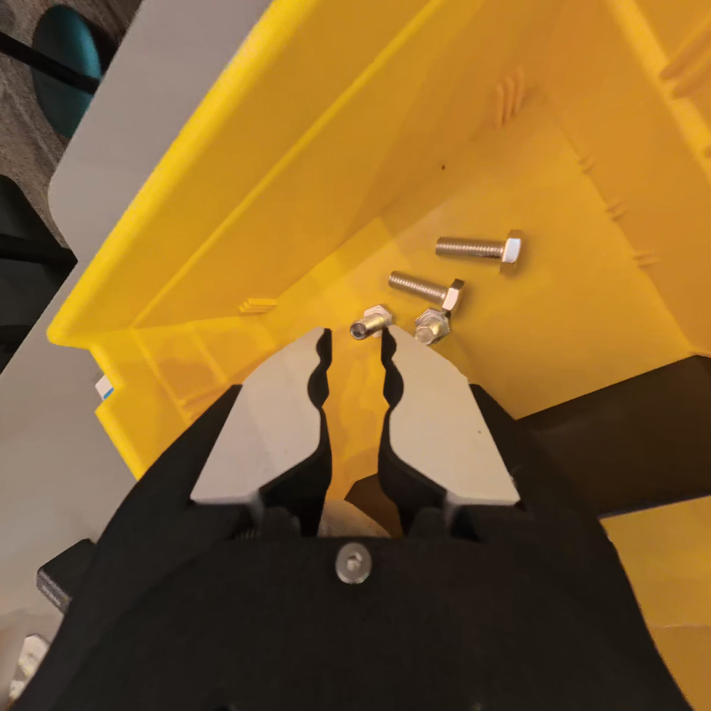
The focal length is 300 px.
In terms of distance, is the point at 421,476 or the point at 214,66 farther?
the point at 214,66

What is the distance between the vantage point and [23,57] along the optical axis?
0.906 meters

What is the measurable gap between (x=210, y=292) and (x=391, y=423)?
111mm

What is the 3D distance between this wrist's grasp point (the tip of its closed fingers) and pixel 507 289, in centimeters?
7.6

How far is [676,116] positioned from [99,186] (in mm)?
323

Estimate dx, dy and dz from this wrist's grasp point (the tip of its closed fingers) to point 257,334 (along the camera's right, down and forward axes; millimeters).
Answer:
(-63, -3, 48)

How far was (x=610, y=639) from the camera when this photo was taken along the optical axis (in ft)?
0.145

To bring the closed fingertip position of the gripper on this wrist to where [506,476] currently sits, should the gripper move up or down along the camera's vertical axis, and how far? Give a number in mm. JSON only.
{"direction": "down", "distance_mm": 37}

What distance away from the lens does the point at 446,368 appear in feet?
0.325

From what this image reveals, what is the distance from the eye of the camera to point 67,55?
3.258ft

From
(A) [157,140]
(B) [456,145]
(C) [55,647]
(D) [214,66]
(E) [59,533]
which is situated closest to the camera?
(C) [55,647]

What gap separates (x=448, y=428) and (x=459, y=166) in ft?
0.417

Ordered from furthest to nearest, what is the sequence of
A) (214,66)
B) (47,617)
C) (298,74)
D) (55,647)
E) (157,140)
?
(47,617) → (157,140) → (214,66) → (298,74) → (55,647)

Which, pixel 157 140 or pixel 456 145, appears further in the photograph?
pixel 157 140

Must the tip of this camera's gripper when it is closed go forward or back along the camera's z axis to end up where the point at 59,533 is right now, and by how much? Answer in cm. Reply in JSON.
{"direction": "forward", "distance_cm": 34.9}

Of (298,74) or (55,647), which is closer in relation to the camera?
(55,647)

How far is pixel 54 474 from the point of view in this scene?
448 mm

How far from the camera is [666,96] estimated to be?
0.263 feet

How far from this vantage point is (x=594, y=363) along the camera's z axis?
0.454 ft

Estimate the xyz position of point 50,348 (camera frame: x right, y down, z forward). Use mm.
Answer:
(-384, -9, 375)

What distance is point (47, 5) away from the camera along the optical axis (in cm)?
107.5

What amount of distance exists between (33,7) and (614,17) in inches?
78.88

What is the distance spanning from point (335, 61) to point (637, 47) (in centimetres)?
8.1

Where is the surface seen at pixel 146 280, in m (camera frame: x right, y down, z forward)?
(-0.077, -0.028, 0.111)

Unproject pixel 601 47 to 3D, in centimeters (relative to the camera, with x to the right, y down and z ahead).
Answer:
(7.3, -9.2, 8.9)

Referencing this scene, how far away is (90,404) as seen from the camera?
373 millimetres
